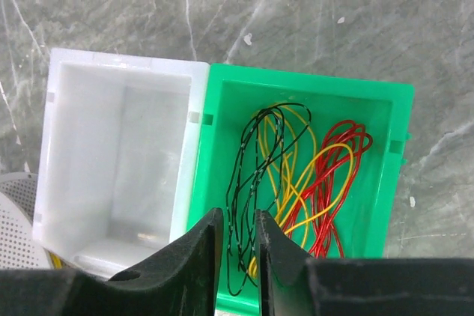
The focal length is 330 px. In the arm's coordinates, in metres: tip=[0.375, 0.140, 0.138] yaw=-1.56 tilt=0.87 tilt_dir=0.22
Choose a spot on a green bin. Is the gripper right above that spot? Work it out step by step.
Green bin: at (385, 150)
Going straight down, the gripper lands at: (278, 198)
Offset right in the picture ≈ 0.070 m
Offset up in the picture ≈ 0.033 m
Picture right, in the arm's axes = (cos(yaw), sin(yaw)) = (cos(-1.56), sin(-1.56)) = (0.011, -1.000)
Picture up, in the arm's axes = (-sin(yaw), cos(yaw)) = (1.000, 0.011)
Move = offset right × picture right + offset up × picture up = 0.070 × (0.011, -1.000) + 0.033 × (1.000, 0.011) = (0.034, -0.070) m
Goal = tip + move = (0.375, 0.140) + (0.034, -0.070) = (0.409, 0.070) m
Distance to move = √(0.034² + (-0.070)²) = 0.078 m
Lined up (within 0.02 m)? 0.078 ≥ 0.02, so no
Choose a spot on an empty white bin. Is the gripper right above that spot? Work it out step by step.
Empty white bin: at (52, 150)
Going straight down, the gripper lands at: (278, 198)
Offset right in the picture ≈ -0.155 m
Offset up in the picture ≈ 0.038 m
Picture right, in the arm's axes = (cos(yaw), sin(yaw)) = (cos(-1.56), sin(-1.56)) = (0.011, -1.000)
Picture up, in the arm's axes = (-sin(yaw), cos(yaw)) = (1.000, 0.011)
Move = offset right × picture right + offset up × picture up = -0.155 × (0.011, -1.000) + 0.038 × (1.000, 0.011) = (0.036, 0.155) m
Goal = tip + move = (0.375, 0.140) + (0.036, 0.155) = (0.411, 0.295) m
Distance to move = √(0.036² + 0.155²) = 0.159 m
Lined up (within 0.02 m)? 0.159 ≥ 0.02, so no
